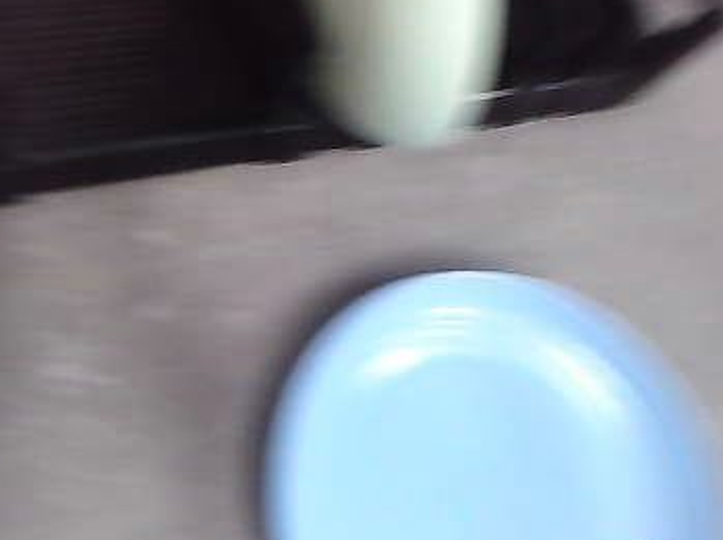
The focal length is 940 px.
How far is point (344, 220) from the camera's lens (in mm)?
414

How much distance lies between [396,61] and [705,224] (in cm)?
26.9

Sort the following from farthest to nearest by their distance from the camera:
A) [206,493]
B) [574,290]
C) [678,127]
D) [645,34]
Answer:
[678,127] > [645,34] > [574,290] > [206,493]

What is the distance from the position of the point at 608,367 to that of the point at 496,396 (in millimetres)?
54

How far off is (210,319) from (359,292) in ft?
0.227

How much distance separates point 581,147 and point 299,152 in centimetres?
15.9

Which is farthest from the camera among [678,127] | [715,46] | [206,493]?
[715,46]

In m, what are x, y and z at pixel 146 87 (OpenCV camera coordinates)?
(-0.089, -0.075, 0.390)

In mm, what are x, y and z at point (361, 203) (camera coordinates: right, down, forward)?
(0, -29, 421)

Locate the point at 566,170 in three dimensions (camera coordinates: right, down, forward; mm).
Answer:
(100, -48, 481)

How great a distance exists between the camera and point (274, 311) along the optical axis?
0.382 m

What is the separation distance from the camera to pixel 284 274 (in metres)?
0.390

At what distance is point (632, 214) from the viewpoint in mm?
489

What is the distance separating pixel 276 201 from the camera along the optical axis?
40.1 centimetres

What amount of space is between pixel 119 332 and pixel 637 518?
0.757ft

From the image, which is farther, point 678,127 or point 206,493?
point 678,127

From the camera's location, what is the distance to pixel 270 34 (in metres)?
0.382

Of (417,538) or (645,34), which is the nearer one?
(417,538)

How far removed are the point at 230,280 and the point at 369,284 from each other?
0.206ft

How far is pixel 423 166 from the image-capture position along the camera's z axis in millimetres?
444

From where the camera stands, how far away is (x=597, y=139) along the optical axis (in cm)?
49.9

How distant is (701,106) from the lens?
54.1cm
